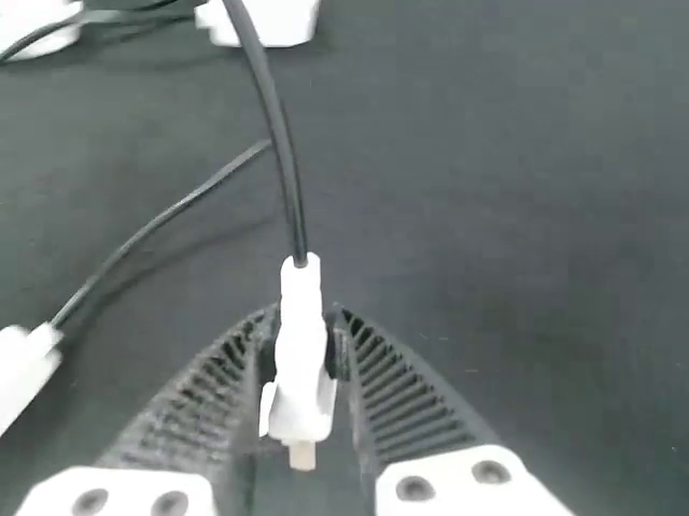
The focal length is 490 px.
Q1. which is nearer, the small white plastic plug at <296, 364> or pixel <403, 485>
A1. pixel <403, 485>

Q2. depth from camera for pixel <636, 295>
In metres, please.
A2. about 0.240 metres

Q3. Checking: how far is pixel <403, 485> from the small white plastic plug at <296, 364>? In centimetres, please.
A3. about 4.9 centimetres

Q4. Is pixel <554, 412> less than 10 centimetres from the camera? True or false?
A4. false

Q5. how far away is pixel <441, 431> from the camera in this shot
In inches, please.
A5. about 3.4 inches

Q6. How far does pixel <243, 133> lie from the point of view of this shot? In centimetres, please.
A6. about 26.2 centimetres

